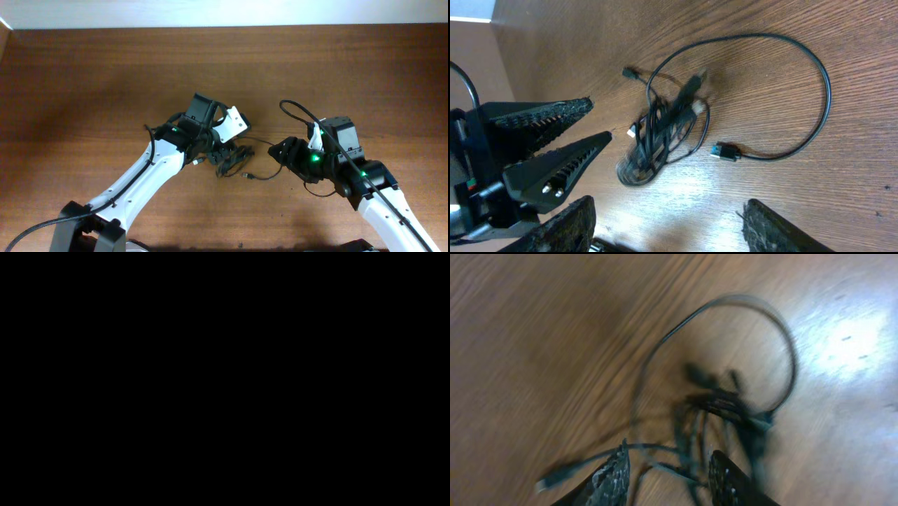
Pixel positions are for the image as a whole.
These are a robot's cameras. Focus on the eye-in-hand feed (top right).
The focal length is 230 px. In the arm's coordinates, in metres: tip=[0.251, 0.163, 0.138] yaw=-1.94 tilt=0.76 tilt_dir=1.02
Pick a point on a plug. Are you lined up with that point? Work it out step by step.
Plug: pixel (727, 152)
Spot straight below the gripper: (787, 128)
Offset right in the picture ≈ -0.055 m
Offset up in the picture ≈ -0.038 m
Picture right, in the arm's axes = (cos(yaw), sin(yaw)) = (cos(-1.94), sin(-1.94)) = (-0.361, -0.933)
Picture up, in the arm's axes = (-sin(yaw), cos(yaw)) = (0.933, -0.361)
Move = offset right × picture right + offset up × picture up = -0.055 × (-0.361, -0.933) + (-0.038) × (0.933, -0.361) = (-0.016, 0.065) m
Goal = tip + move = (0.251, 0.163) + (-0.016, 0.065) = (0.235, 0.228) m
Distance to move = √((-0.016)² + 0.065²) = 0.067 m
Lined up (within 0.02 m)? 0.067 ≥ 0.02, so no
